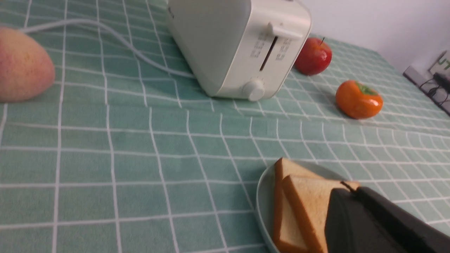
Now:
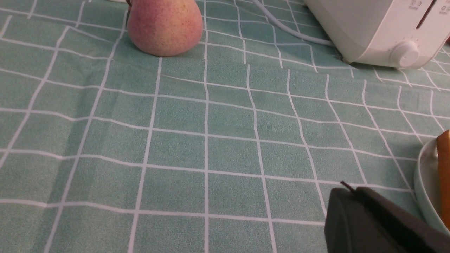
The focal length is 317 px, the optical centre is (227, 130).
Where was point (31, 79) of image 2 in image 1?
out of view
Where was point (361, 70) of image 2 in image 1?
[220, 103]
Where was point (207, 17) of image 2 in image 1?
[67, 53]
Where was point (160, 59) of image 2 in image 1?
[5, 105]
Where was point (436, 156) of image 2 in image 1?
[274, 178]
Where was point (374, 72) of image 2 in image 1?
[233, 103]
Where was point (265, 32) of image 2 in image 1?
[130, 68]
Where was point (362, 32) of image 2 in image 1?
[215, 72]
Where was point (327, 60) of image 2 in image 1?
[190, 94]
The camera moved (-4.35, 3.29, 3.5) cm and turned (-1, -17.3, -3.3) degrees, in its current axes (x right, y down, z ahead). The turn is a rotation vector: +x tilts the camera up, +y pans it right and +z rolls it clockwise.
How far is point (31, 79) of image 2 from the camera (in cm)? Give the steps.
Match in image 1: out of view, so can't triangulate
Depth ≈ 26.3 cm
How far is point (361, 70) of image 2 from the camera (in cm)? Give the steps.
Match in image 1: (220, 103)
Lens distortion: small
Without the rotation = (220, 103) rotated by (1, 17.3, 3.3) degrees = (320, 99)
Disparity in x = 320 - 361 = -41 px
Pixels from centre = 320 - 227 = 93 px
Depth = (focal length × move right - pixels from centre × move ahead) / disparity = (317 × (-4.35) - 93 × 3.5) / (-41) = (-1378.95 - 325.5) / (-41) = -1704.45 / (-41) = 41.6 cm
